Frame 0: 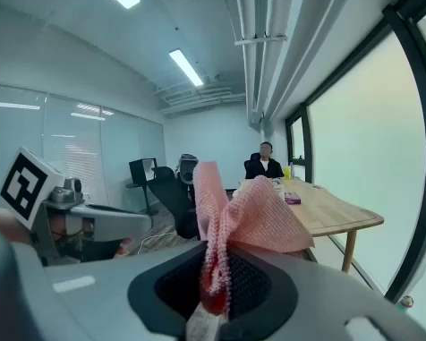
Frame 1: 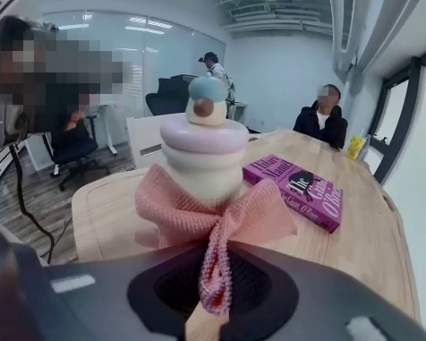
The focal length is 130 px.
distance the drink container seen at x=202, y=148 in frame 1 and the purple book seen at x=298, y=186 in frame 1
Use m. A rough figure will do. 0.3
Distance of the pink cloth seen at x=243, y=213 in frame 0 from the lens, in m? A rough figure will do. 0.1
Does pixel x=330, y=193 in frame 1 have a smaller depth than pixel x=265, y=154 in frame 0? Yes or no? yes
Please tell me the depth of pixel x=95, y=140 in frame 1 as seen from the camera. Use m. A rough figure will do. 1.2
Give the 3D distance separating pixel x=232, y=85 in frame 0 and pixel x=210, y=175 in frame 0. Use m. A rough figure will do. 4.0
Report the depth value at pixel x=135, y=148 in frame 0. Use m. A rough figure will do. 3.1
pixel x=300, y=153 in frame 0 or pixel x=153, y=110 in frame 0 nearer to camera pixel x=300, y=153 in frame 0
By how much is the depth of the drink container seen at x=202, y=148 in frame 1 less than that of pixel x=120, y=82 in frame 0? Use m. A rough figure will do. 2.4
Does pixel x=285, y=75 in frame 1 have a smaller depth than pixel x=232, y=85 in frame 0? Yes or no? yes
